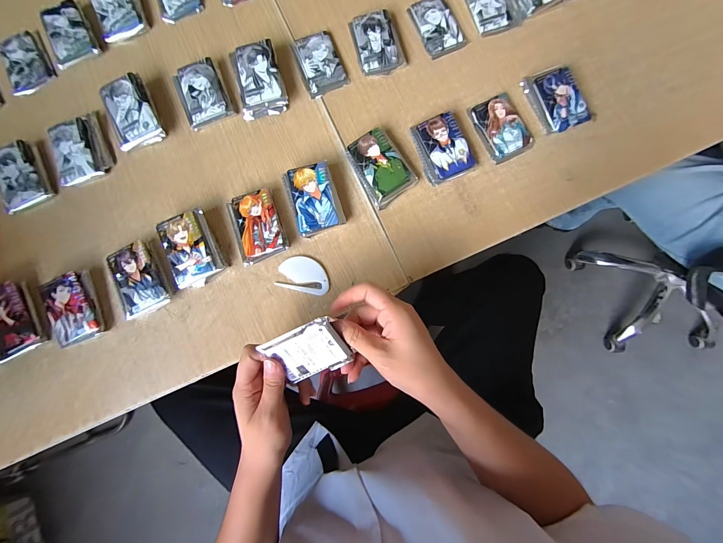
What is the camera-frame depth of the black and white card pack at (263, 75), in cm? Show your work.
Edge pixels: (251, 43), (267, 115)
True size across the view ~ 10.8 cm
Size in pixels = sqrt((267 - 251)**2 + (115 - 43)**2) = 74 px
Focal length ~ 300 px
Distance = focal length * true size / size in pixels = 300 * 10.8 / 74 = 43.8 cm
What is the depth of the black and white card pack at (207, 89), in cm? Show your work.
Edge pixels: (188, 64), (214, 122)
True size across the view ~ 9.3 cm
Size in pixels = sqrt((214 - 188)**2 + (122 - 64)**2) = 64 px
Distance = focal length * true size / size in pixels = 300 * 9.3 / 64 = 43.6 cm
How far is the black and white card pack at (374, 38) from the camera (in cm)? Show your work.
Edge pixels: (366, 14), (387, 74)
True size across the view ~ 9.5 cm
Size in pixels = sqrt((387 - 366)**2 + (74 - 14)**2) = 64 px
Distance = focal length * true size / size in pixels = 300 * 9.5 / 64 = 44.5 cm
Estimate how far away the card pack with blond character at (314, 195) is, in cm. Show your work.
Edge pixels: (303, 166), (323, 230)
True size across the view ~ 9.3 cm
Size in pixels = sqrt((323 - 303)**2 + (230 - 166)**2) = 67 px
Distance = focal length * true size / size in pixels = 300 * 9.3 / 67 = 41.6 cm
